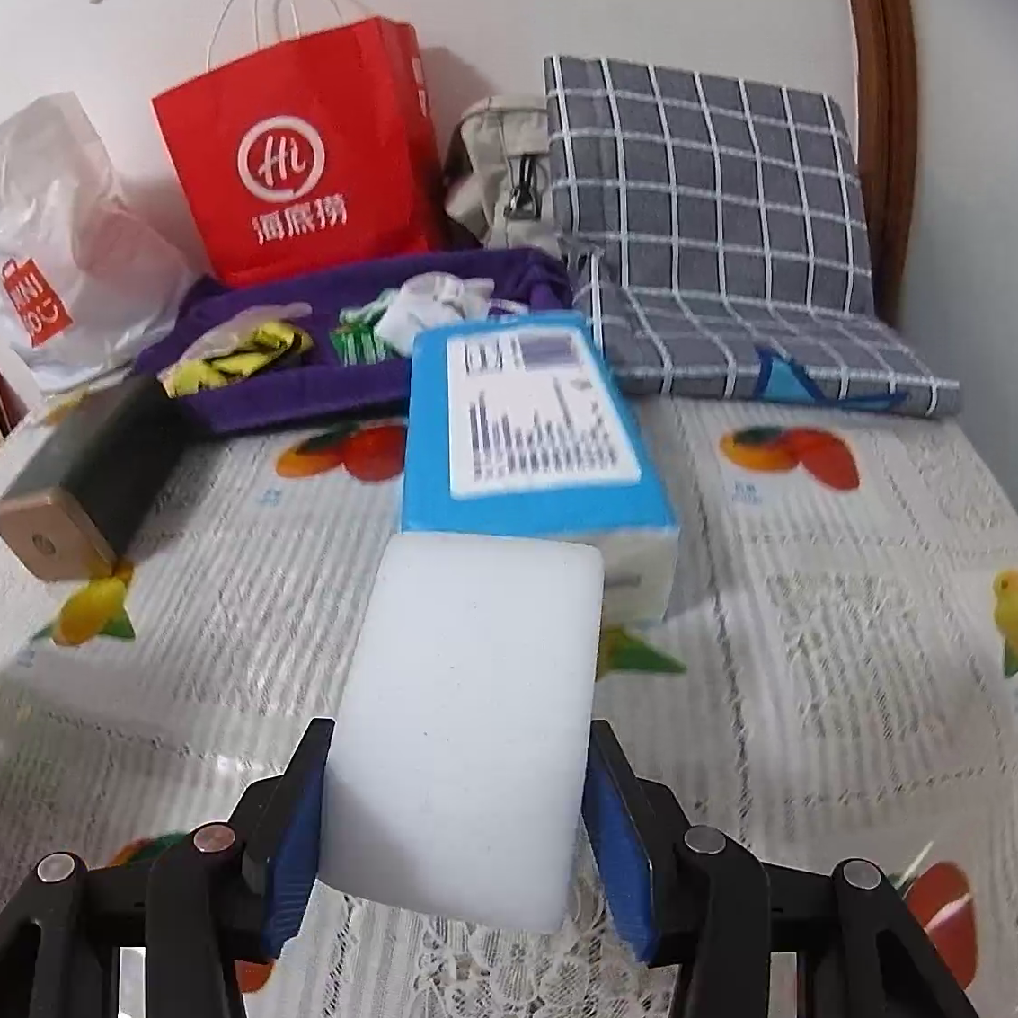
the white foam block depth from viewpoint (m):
0.097
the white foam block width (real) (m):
0.047
